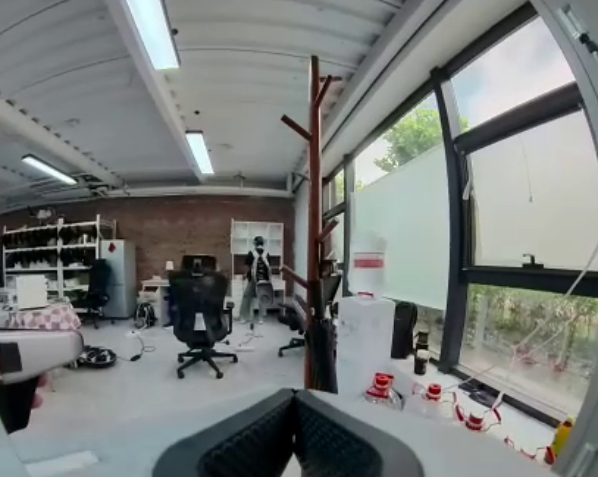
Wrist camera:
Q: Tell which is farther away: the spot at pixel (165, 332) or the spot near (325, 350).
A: the spot at pixel (165, 332)
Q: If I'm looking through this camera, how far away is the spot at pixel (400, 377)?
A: about 1.20 m
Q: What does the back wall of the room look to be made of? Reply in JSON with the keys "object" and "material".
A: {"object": "back wall", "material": "brick"}
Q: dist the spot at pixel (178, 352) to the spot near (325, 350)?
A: about 2.45 m
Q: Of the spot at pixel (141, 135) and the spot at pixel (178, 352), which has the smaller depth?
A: the spot at pixel (178, 352)
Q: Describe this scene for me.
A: This is a bright indoor workspace with a pale floor, a white ceiling with long lights, and large windows along the right side. Office chairs, shelves and a humanlike figure can be seen toward the back, with a wooden coat rack nearer the middle. Clear containers with red caps sit near the windows, and a dark gripper shows at the bottom of the view.
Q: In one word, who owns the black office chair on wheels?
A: Unknown
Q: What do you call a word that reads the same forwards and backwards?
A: It is called a palindrome.
